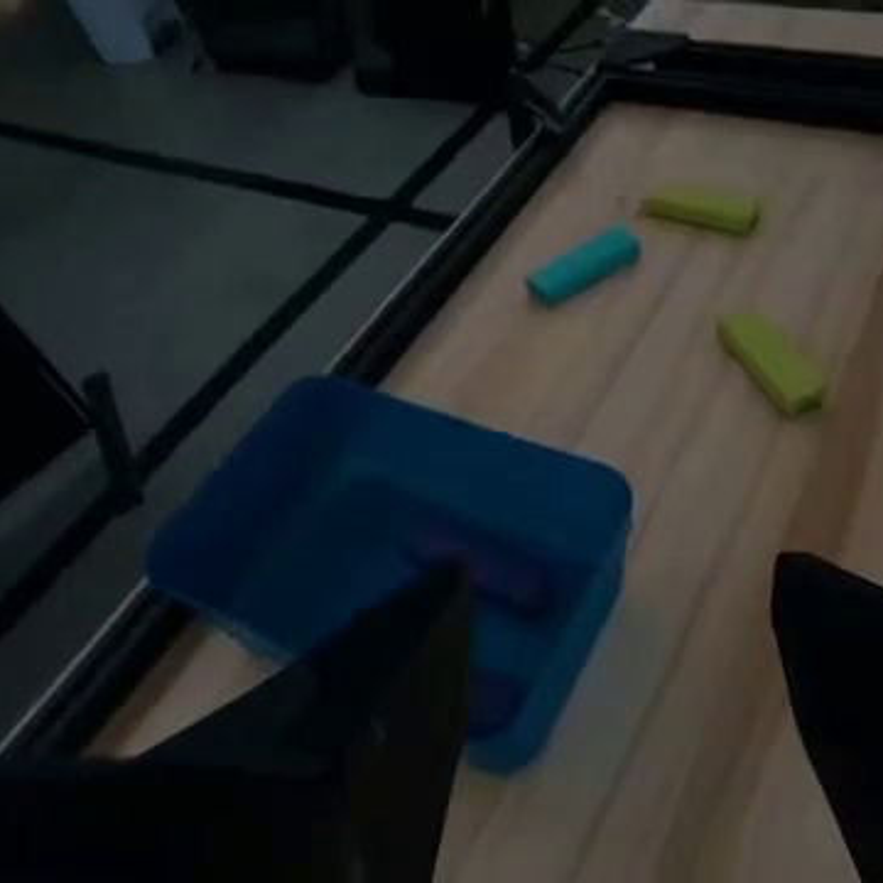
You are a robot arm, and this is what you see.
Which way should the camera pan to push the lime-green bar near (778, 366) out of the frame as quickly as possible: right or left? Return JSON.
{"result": "left"}

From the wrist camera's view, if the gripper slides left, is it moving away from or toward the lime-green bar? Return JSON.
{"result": "away from"}

